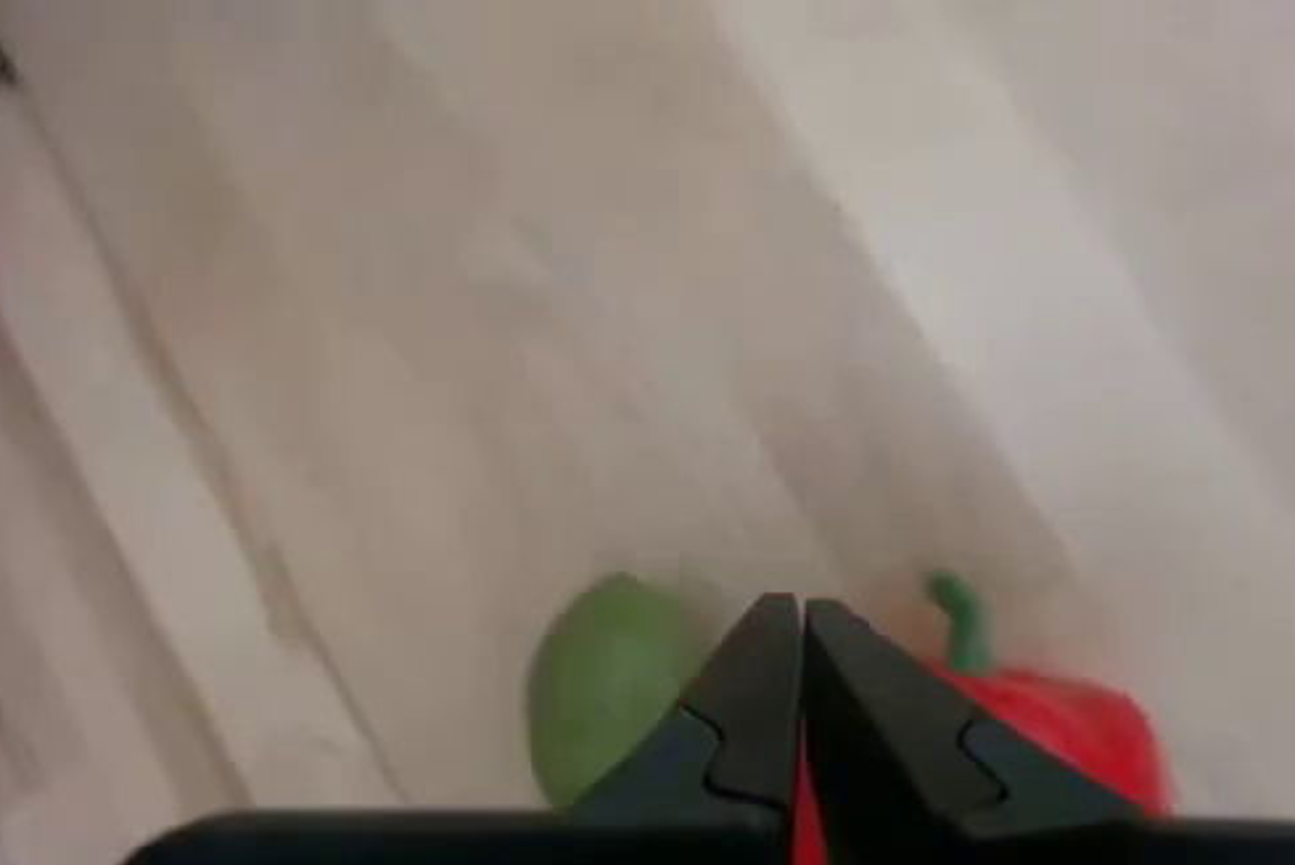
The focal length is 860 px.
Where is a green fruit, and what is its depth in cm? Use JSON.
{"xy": [625, 646], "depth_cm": 19.3}
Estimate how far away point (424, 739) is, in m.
0.244
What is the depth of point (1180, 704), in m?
0.200
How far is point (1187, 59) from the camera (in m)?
0.197
